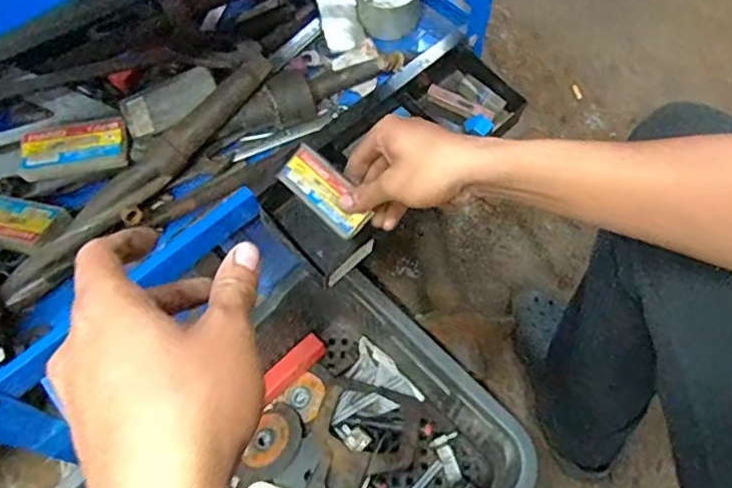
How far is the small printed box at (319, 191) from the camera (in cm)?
50.6
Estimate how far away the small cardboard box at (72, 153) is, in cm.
58.7
